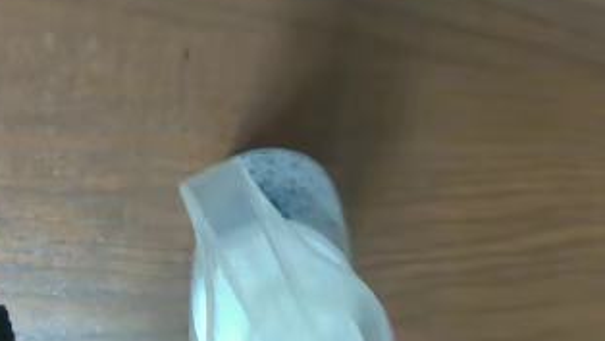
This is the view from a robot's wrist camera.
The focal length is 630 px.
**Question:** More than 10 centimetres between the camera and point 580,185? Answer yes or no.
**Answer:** yes

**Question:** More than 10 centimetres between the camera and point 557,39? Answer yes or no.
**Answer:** yes

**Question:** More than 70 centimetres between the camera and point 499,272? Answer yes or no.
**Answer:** no

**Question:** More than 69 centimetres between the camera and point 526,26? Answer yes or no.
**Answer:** no

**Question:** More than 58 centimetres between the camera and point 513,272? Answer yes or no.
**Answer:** no

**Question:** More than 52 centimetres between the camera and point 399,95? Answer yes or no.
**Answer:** no

